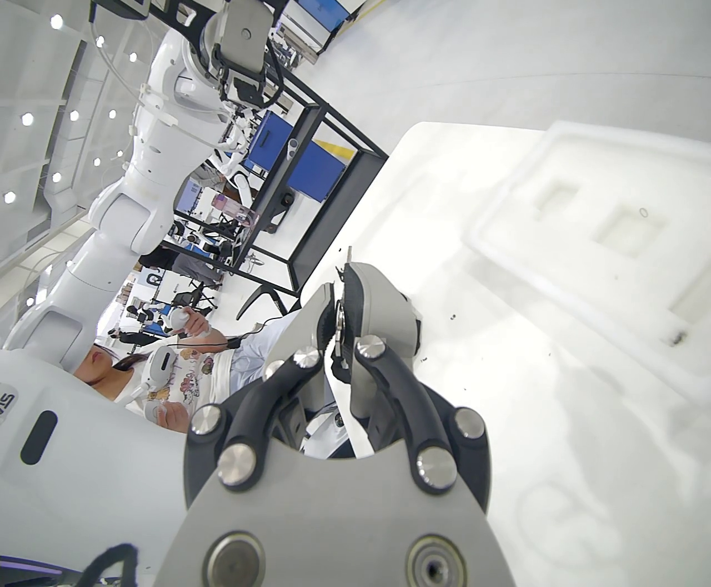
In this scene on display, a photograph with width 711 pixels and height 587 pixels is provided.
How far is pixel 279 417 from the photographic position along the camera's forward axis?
73mm

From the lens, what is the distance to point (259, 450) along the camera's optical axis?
0.200 ft

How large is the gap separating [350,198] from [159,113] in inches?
39.91

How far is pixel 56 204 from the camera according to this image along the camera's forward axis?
4.492 meters

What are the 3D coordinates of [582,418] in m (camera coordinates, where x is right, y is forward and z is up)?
(0.243, 0.252, -0.139)

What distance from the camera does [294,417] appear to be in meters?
0.081

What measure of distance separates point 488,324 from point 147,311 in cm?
589.9

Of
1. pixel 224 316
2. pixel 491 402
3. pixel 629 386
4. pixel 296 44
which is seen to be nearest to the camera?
pixel 629 386

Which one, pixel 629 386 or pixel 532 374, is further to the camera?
pixel 532 374

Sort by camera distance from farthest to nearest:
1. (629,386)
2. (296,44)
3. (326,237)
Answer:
(296,44), (326,237), (629,386)

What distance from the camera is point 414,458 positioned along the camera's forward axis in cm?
6.0

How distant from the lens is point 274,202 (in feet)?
3.555

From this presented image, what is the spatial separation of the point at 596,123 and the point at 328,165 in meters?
1.773

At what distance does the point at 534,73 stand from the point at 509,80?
132mm

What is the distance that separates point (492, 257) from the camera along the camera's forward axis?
0.357 m

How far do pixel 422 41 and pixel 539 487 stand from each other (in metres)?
3.100

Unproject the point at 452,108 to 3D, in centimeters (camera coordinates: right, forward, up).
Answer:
(64.7, 156.3, 106.7)

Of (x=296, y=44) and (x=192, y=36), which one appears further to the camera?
(x=296, y=44)

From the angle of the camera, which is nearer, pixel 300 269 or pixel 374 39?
pixel 300 269

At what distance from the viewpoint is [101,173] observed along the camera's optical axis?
16.643 ft

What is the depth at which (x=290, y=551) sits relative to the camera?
47mm

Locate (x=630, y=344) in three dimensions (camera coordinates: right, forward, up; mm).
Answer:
(260, 221, -56)

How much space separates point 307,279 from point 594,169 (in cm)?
114.8
